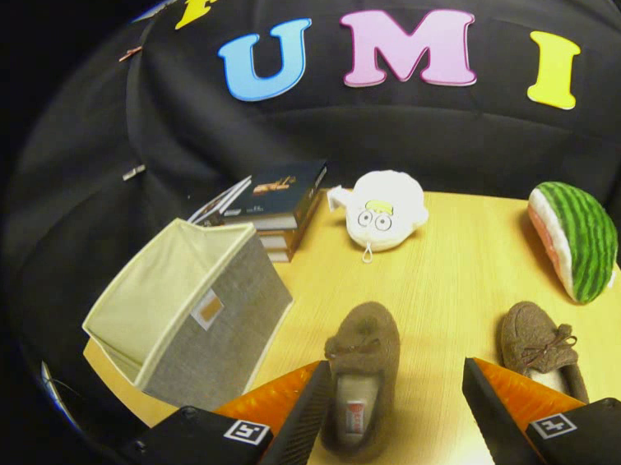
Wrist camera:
Of the white plush toy at (383, 209) and the brown slipper at (361, 375), the more remote from the camera is the white plush toy.
Of the bench at (441, 279) and the grey fabric storage box at (194, 320), the one in front from the camera's view is the grey fabric storage box.
Of the two, the spot at (348, 274) and the spot at (261, 382), the farther is the spot at (348, 274).
Of the spot at (410, 303) and the spot at (519, 179), the camera is closer to the spot at (410, 303).
Ranking the spot at (267, 291) and the spot at (179, 293) by depth, the farther comes out as the spot at (179, 293).
Comparing the watermelon plush at (577, 238) and the spot at (345, 196), the smaller distance from the camera belongs to the watermelon plush at (577, 238).
